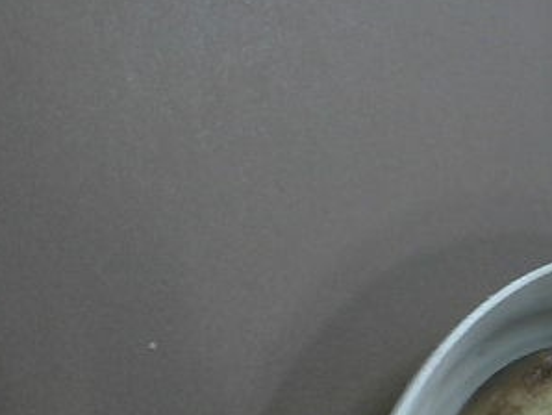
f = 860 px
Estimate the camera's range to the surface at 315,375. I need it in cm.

The camera sees the surface at 315,375 at a depth of 20.6 cm.

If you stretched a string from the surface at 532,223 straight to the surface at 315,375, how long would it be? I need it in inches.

The surface at 315,375 lies at a distance from the surface at 532,223 of about 3.4 in.

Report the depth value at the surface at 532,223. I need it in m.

The distance between the lens and the surface at 532,223 is 0.248 m.

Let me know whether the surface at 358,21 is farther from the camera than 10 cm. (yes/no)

Yes

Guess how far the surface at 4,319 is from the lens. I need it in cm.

Measured from the camera, the surface at 4,319 is 18.1 cm away.

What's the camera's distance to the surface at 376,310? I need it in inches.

The depth of the surface at 376,310 is 8.6 in.

